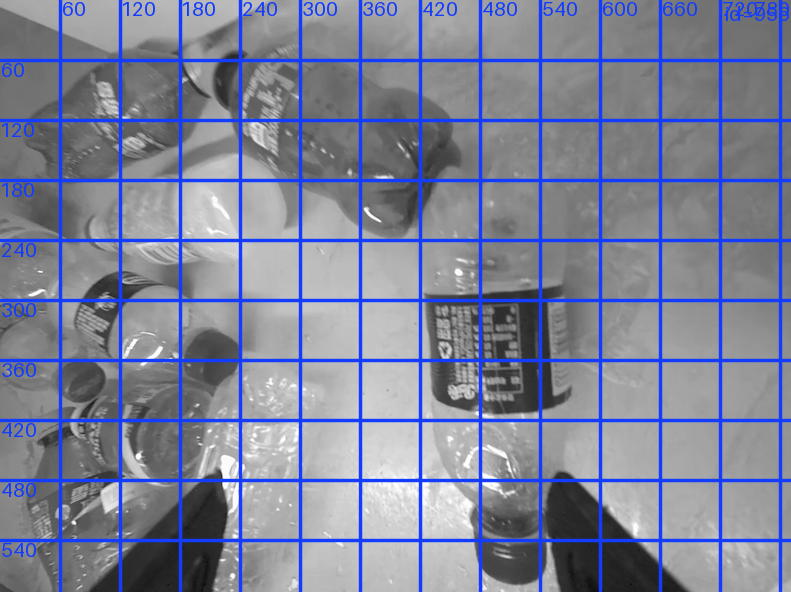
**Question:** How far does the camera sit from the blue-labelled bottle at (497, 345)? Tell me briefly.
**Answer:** About 0.142 meters from the camera.

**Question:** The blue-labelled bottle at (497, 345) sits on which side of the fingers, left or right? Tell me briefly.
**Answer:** My answer: right.

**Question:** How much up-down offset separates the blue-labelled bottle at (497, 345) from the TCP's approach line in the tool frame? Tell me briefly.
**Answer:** A correction of 0.004 meters up.

